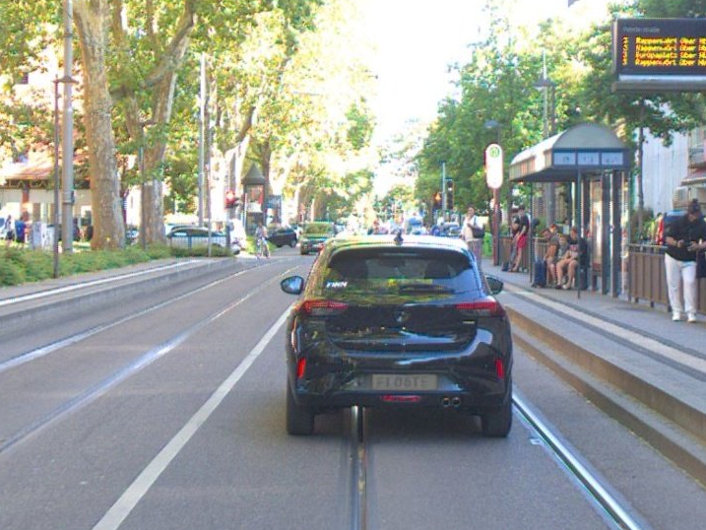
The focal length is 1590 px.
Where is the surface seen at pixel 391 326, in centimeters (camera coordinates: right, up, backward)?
(27, -41, -1110)

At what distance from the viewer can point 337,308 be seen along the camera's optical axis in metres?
11.2

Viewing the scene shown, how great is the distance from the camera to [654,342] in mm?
16649

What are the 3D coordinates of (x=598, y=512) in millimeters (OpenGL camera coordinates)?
(1351, -1297, -8745)

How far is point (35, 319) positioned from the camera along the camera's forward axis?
23.5 m

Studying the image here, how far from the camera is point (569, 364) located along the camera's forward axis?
16283mm

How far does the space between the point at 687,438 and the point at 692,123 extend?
1847 inches

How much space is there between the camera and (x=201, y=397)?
1431 cm

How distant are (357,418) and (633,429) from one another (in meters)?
2.17

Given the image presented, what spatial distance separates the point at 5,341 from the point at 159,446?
989 cm

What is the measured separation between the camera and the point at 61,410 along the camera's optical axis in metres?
13.7

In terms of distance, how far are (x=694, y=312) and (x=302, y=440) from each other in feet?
36.6

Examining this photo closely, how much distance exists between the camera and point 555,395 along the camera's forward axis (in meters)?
14.6

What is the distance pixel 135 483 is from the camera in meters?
9.56

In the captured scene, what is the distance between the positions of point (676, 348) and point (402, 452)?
578 centimetres

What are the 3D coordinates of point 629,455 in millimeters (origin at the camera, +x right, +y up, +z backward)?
(1863, -1220, -10680)

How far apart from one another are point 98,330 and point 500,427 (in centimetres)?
1353

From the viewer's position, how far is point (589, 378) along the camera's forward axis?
14.7m
